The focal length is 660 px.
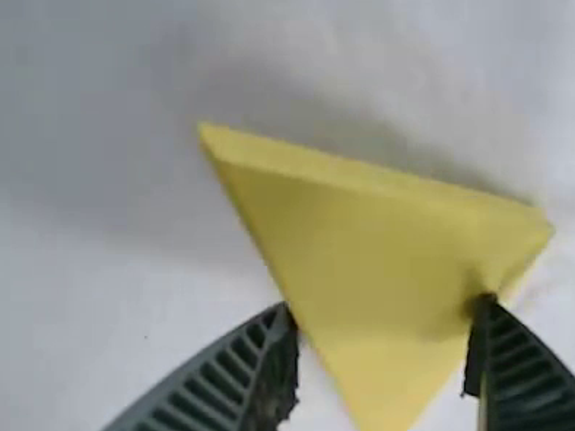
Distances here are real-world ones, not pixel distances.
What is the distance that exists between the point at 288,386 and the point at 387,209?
1.42 inches

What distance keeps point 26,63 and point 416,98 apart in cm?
6.8

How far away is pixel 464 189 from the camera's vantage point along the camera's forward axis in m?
0.12

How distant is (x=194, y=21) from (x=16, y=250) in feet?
0.20

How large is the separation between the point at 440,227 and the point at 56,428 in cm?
10.3

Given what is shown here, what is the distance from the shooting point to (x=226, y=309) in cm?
13.9

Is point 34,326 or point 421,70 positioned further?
point 34,326

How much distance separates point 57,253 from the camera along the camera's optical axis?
0.14 m

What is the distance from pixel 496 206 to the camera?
0.12 meters

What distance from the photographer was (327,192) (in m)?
0.12

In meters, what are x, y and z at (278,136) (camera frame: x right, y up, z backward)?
(-0.002, 0.014, -0.119)

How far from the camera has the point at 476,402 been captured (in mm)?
144

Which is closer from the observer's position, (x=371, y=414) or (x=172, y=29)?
(x=172, y=29)

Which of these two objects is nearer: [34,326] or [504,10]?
[504,10]

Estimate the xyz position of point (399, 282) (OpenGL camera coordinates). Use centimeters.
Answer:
(2.1, -1.3, -12.3)

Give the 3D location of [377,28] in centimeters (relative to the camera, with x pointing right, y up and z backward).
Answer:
(1.5, 3.1, -10.9)

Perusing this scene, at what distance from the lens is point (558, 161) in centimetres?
11.7

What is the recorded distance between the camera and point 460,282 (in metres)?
0.12

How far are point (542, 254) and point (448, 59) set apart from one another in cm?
4.4

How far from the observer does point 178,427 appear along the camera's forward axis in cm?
9.3
